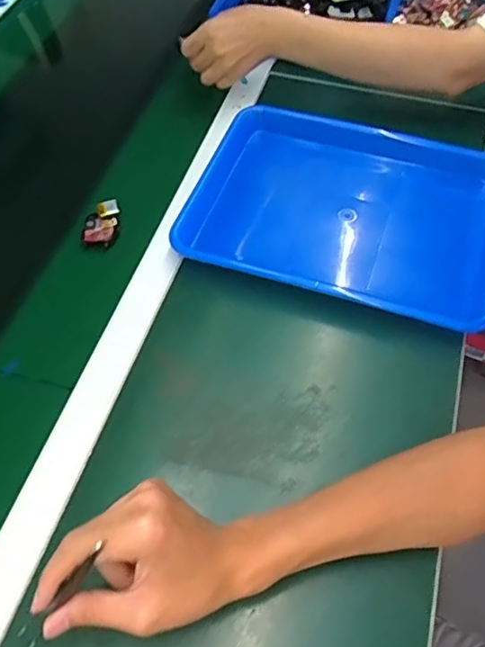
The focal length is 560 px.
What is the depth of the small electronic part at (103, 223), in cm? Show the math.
Edges: (104, 200), (104, 248)
True span ≈ 5.3 cm
Span in the image = 248 - 200 = 48 px
Distance = focal length × true span / span in the image = 560 × 5.3 / 48 = 61.8 cm
